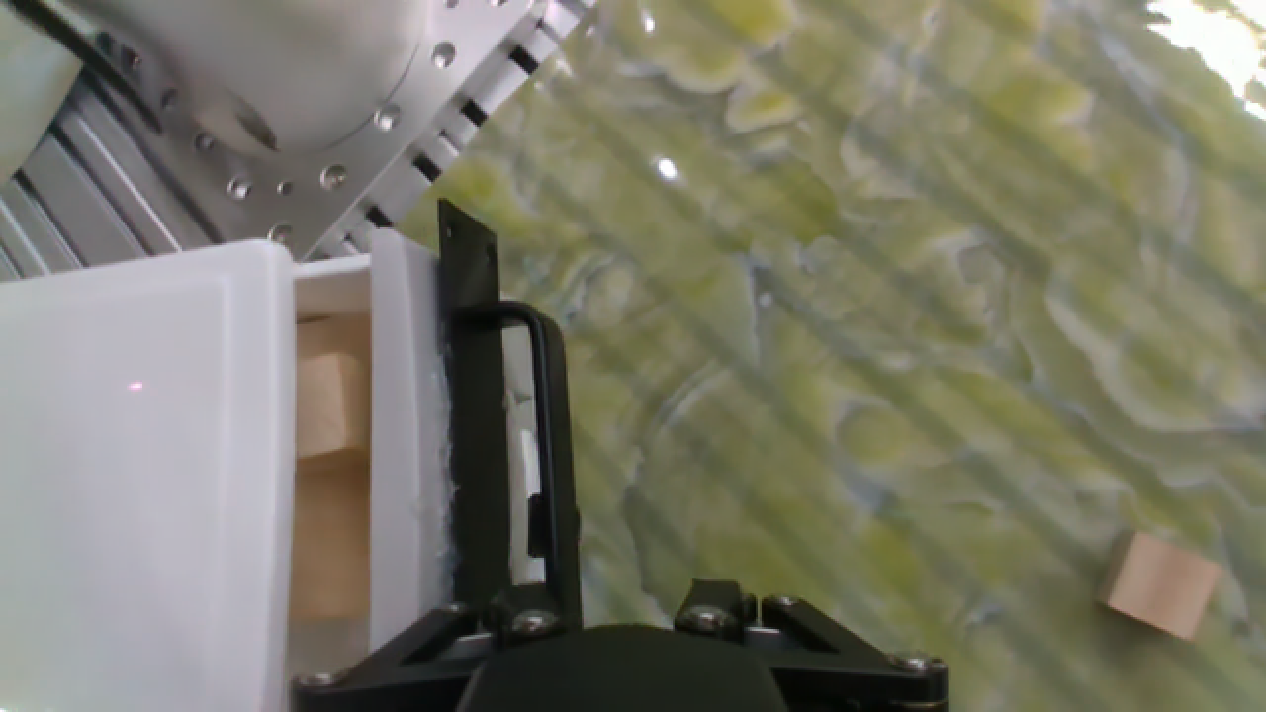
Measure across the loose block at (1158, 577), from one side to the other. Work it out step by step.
Actual size: about 3.0 cm
Opposite edges: (1141, 620), (1172, 545)
Size in the image = sqrt((1172 - 1141)^2 + (620 - 545)^2) = 81 px
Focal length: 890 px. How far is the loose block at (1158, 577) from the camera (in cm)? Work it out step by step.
Depth = focal length * actual size / size in the image = 890 * 3.0 / 81 = 33.0 cm
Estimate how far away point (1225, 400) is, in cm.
36.0
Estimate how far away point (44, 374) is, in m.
0.281
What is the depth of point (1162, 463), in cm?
36.3
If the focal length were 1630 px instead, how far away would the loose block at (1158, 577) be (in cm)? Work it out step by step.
Depth = focal length * actual size / size in the image = 1630 * 3.0 / 81 = 60.4 cm
